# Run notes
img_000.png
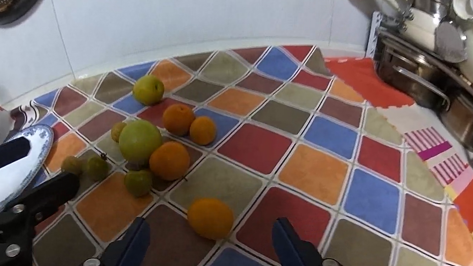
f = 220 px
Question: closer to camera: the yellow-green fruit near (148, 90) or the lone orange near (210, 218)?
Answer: The lone orange.

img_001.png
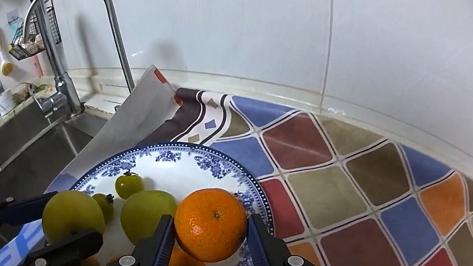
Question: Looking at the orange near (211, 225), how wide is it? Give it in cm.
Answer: 3.8 cm.

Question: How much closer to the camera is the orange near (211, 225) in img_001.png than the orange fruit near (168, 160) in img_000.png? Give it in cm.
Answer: 9.7 cm.

